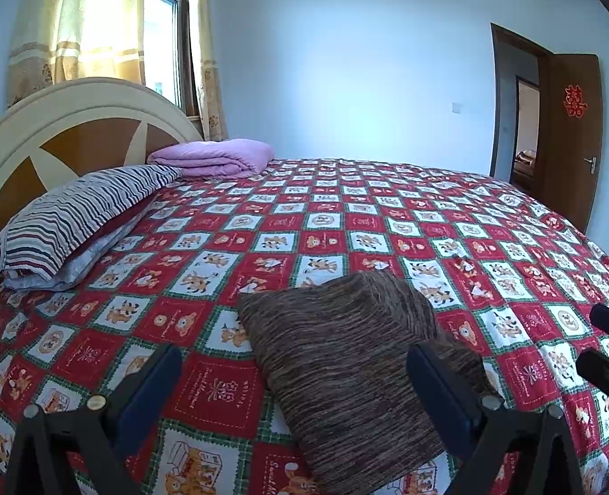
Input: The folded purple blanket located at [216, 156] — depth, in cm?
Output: Looks like 103.9 centimeters.
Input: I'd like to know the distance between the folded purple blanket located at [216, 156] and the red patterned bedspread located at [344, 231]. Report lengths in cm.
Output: Straight line: 73.0 centimeters.
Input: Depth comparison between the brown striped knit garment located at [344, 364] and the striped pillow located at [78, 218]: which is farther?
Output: That would be the striped pillow.
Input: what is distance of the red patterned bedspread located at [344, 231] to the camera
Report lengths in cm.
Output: Maybe 57.8 centimeters.
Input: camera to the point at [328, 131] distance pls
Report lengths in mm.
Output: I'd say 2031 millimeters.
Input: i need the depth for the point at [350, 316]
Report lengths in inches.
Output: I'd say 12.0 inches.
